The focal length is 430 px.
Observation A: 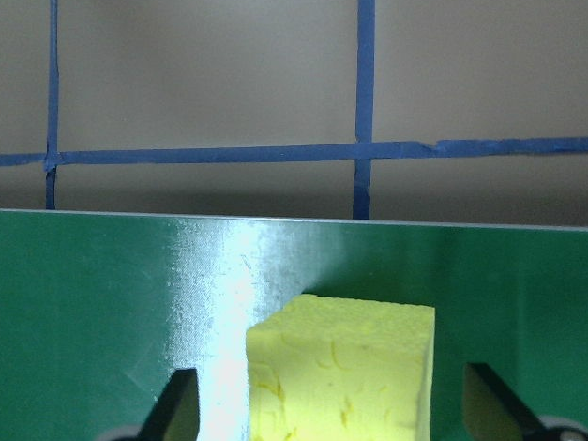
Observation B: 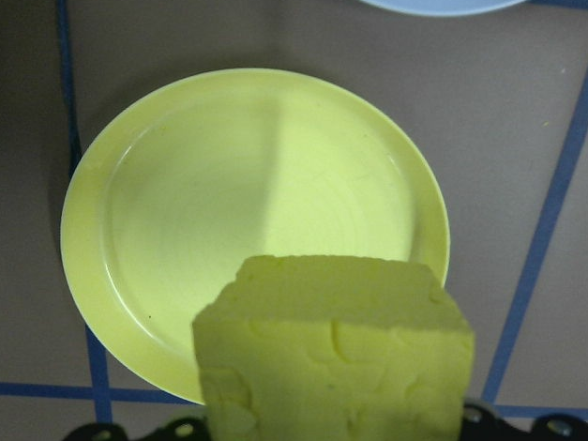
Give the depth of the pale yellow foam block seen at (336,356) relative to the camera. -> around 93 millimeters
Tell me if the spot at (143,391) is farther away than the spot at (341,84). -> yes
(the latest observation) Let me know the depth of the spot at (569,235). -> around 273 millimeters
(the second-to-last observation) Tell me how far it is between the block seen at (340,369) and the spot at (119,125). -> around 254 millimeters
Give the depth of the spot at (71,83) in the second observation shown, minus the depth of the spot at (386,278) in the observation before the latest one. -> 38 millimeters
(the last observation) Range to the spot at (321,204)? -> around 255 millimeters
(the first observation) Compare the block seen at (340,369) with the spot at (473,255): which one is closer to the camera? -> the block seen at (340,369)
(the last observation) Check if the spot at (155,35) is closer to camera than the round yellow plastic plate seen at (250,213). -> yes
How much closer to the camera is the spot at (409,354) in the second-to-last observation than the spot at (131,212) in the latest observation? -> 119 millimeters
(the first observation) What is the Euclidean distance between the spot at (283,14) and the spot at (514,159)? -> around 163 millimeters
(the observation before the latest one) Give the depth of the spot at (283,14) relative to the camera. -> around 272 millimeters
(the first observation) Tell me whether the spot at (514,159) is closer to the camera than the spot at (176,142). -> yes
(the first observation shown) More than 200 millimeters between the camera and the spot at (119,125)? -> yes
